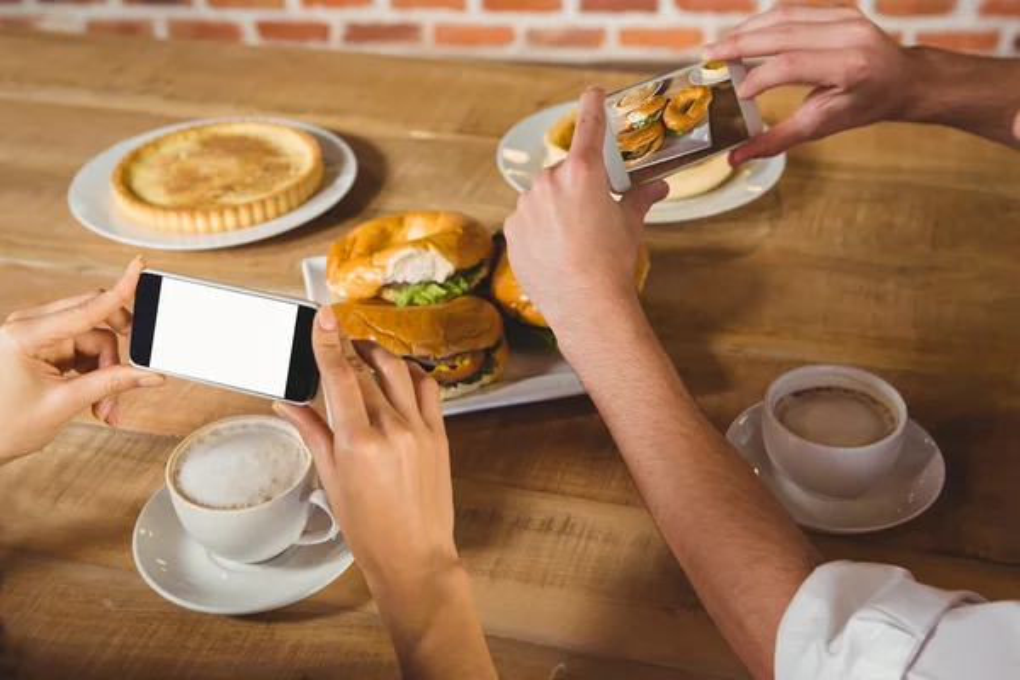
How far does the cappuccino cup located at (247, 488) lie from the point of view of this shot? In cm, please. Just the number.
111.5
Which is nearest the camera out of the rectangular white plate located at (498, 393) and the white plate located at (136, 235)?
rectangular white plate
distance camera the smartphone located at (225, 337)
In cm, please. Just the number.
108.2
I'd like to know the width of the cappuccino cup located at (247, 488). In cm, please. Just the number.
10.0
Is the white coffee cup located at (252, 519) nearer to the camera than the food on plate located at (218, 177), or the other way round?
white coffee cup
